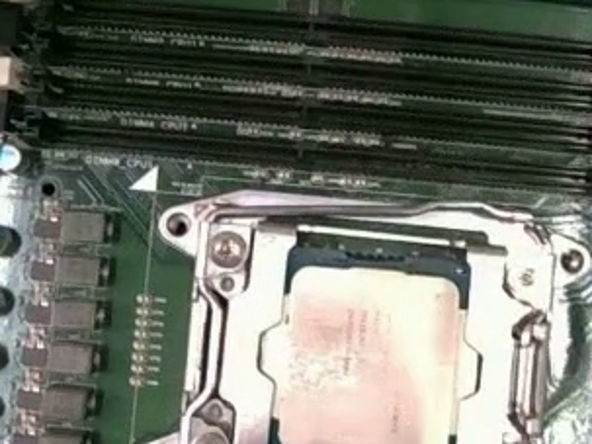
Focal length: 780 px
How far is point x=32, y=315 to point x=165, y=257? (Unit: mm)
35 mm
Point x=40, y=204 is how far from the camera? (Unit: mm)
187 mm
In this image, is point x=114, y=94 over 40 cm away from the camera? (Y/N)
N
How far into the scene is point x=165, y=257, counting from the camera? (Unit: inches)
7.4 in
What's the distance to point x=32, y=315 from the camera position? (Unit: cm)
18.4 cm
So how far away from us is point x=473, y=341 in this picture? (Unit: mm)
181 mm
